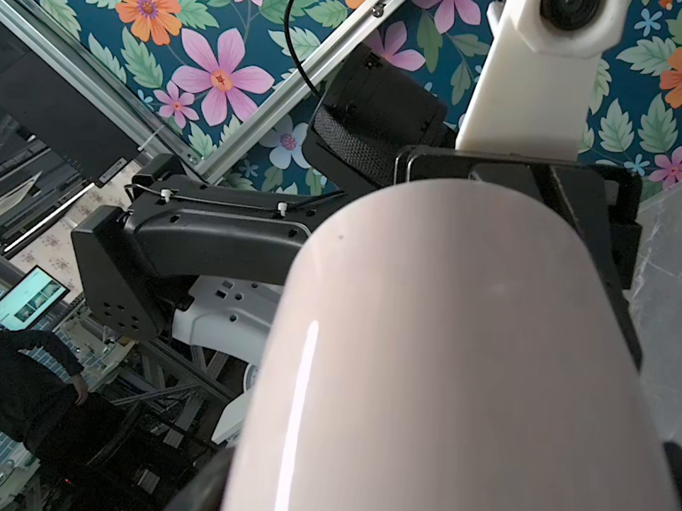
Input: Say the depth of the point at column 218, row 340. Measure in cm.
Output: The camera is 45.0 centimeters from the point at column 218, row 340.
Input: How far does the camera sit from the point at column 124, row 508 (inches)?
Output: 112.9 inches.
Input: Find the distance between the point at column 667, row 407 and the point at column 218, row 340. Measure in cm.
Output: Roughly 39.2 centimeters.
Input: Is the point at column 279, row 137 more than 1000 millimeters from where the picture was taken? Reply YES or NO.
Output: NO
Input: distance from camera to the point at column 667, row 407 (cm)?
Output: I'd estimate 38.0 centimeters.
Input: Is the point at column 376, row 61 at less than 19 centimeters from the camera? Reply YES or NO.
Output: NO
